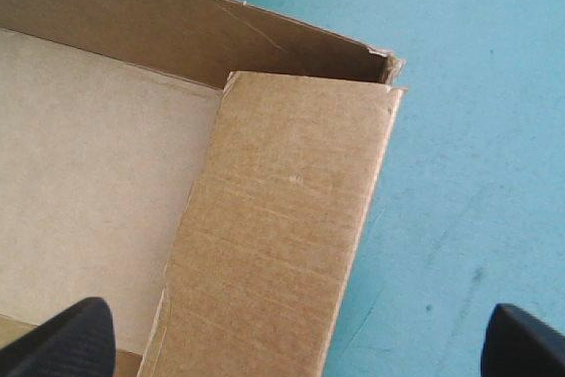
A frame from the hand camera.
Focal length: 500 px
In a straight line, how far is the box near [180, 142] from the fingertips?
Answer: About 22.4 centimetres
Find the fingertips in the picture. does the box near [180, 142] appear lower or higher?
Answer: Higher
